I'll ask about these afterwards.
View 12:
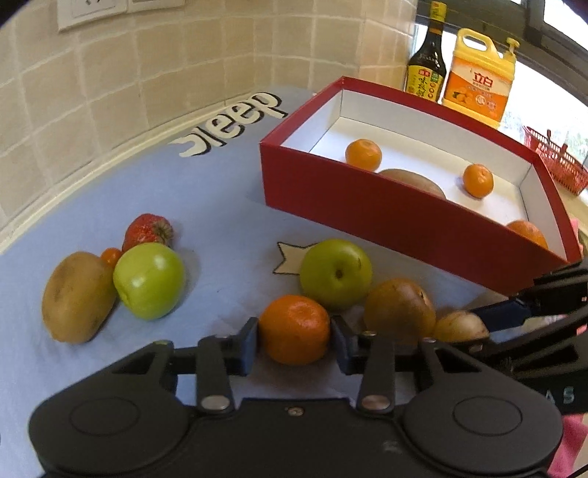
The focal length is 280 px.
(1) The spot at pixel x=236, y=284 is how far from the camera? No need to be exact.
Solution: 181 mm
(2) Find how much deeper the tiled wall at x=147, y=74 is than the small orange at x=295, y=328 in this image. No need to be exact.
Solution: 126 mm
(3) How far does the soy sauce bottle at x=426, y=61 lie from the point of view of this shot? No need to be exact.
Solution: 404 mm
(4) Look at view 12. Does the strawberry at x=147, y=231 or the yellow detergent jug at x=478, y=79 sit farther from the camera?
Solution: the yellow detergent jug
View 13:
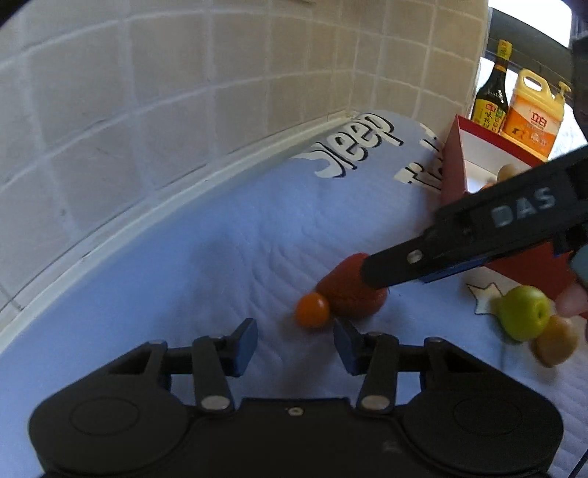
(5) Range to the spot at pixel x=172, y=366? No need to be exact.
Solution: 84 mm
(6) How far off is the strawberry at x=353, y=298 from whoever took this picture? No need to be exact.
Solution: 158 mm
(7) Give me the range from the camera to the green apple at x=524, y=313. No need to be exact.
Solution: 150 mm
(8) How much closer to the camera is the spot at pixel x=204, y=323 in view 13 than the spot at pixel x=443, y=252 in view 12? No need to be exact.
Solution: 28 mm
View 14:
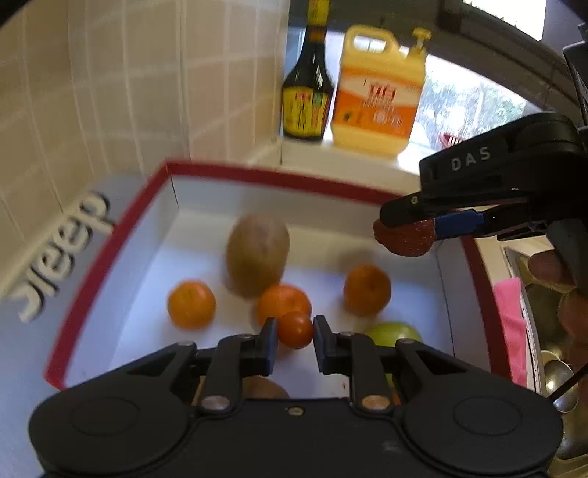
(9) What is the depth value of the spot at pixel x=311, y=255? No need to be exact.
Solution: 263 mm
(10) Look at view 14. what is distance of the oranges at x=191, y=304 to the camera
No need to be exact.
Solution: 186 mm
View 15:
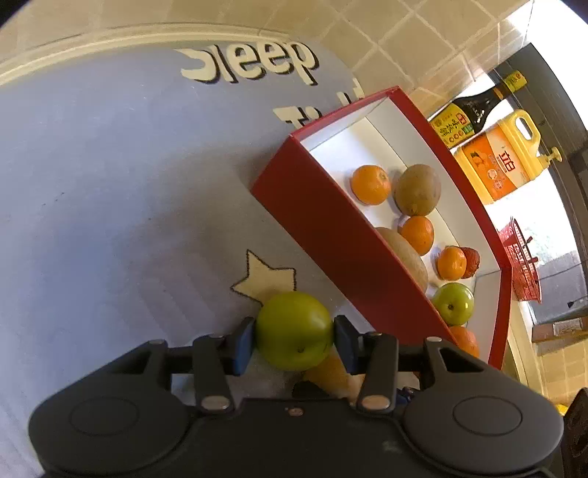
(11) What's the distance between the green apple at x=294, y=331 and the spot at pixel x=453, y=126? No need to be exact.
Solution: 521 mm
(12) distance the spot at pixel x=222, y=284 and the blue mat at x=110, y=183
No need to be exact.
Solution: 99 mm
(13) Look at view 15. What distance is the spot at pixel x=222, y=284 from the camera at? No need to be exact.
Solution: 162 mm
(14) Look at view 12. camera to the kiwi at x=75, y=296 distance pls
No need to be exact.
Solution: 127 mm
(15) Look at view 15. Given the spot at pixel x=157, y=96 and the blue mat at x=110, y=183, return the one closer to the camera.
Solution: the blue mat at x=110, y=183
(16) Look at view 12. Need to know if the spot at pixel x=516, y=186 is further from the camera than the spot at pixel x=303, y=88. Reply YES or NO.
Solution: NO
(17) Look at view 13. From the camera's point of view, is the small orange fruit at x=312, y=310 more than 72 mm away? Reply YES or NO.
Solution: YES
